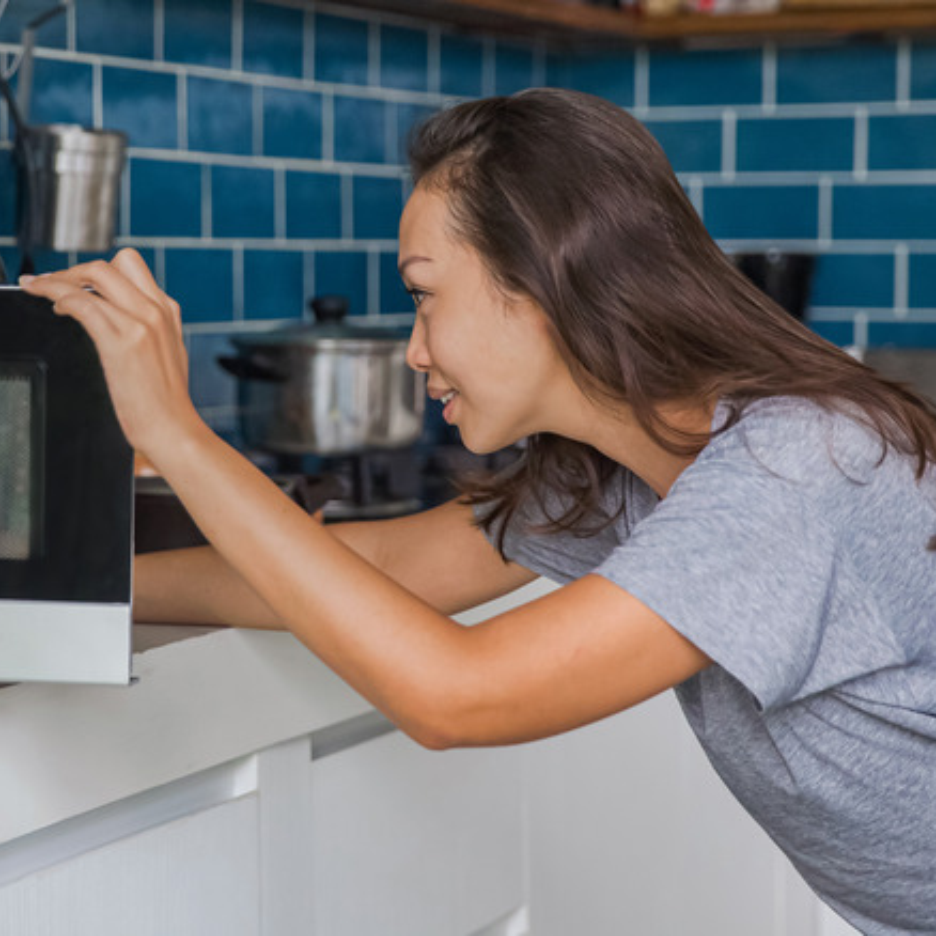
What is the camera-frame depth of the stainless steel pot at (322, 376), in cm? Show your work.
Edge pixels: (230, 375), (421, 375)
Physical span parallel to the image plane: about 22.4 cm
Span in the image = 421 - 230 = 191 px
Focal length: about 1890 px
Depth = focal length * physical span / span in the image = 1890 * 22.4 / 191 = 221.7 cm
